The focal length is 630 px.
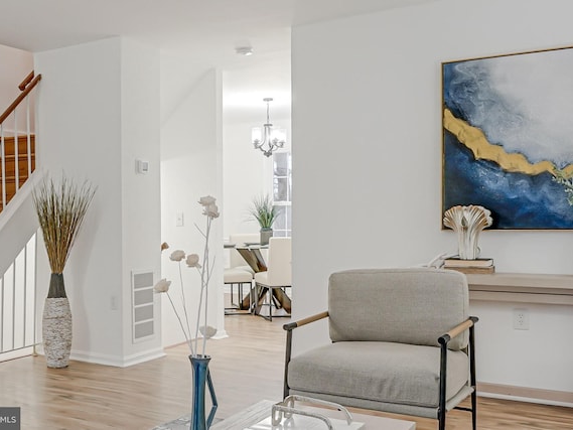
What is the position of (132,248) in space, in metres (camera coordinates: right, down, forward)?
(-1.26, 0.27, 5.09)

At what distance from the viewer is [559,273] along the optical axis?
12.5ft

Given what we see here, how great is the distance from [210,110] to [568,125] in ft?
11.2

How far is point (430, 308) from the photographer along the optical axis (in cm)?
320

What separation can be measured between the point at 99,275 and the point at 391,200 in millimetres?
2457

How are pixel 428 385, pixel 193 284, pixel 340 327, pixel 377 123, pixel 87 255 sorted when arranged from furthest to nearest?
pixel 193 284, pixel 87 255, pixel 377 123, pixel 340 327, pixel 428 385

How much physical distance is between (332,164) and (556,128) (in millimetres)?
1493

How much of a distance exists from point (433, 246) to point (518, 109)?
1010 mm

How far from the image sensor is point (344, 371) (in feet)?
9.45

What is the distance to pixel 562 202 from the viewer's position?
375 centimetres

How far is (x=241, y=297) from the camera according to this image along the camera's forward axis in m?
8.11

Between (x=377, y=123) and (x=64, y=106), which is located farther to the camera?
(x=64, y=106)

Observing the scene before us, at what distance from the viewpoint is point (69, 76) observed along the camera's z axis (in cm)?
529

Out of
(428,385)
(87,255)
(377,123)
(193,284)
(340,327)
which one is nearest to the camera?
(428,385)

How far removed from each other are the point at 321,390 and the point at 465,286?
0.90 meters

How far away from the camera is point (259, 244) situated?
25.9ft

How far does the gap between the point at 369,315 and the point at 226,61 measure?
3.38 meters

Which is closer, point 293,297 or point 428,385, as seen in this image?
point 428,385

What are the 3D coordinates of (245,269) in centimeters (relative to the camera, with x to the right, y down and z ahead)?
(-52, 68, 781)

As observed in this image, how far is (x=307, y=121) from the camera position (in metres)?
4.63

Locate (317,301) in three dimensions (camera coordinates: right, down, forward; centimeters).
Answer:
(23, 63, 458)

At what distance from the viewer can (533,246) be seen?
387cm

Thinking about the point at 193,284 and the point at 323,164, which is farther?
the point at 193,284
